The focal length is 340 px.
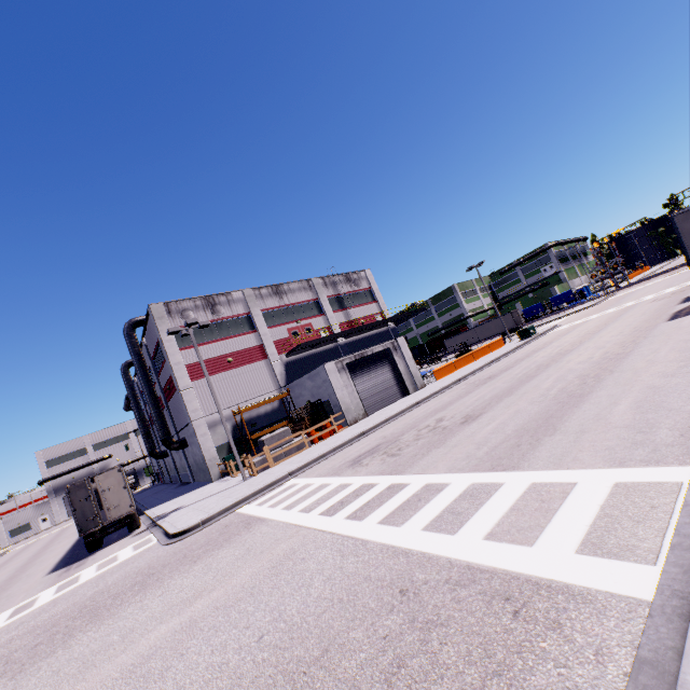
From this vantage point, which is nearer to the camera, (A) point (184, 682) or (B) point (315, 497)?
(A) point (184, 682)

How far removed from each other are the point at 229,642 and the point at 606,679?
5315mm

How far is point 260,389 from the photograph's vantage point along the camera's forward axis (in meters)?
30.6

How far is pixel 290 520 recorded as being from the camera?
1045 cm

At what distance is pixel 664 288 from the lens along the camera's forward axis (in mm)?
30781

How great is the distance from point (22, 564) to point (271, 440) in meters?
25.2

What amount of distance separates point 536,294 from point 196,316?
7254 cm

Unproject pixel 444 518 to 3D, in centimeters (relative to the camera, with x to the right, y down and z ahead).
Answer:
(193, 334, 667)

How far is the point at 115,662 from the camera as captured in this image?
648cm

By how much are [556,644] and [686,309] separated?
20.6 m

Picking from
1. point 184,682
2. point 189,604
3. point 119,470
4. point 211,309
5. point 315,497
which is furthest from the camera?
point 211,309

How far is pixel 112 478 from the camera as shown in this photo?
65.8ft

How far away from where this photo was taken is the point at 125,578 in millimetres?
11680

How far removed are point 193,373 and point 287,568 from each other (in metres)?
23.6

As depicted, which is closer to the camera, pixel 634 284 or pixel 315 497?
pixel 315 497

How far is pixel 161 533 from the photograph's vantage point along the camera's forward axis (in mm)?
16375

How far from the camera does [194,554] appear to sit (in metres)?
11.1

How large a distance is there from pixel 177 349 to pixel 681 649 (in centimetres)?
2987

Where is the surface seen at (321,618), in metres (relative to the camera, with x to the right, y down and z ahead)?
(-0.35, 4.14, 5.22)

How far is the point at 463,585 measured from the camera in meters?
4.65

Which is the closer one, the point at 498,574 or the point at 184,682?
the point at 498,574

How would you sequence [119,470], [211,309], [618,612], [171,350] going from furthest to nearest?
[211,309] > [171,350] > [119,470] > [618,612]

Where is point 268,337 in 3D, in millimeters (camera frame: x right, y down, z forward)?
(-7153, -660, 32469)
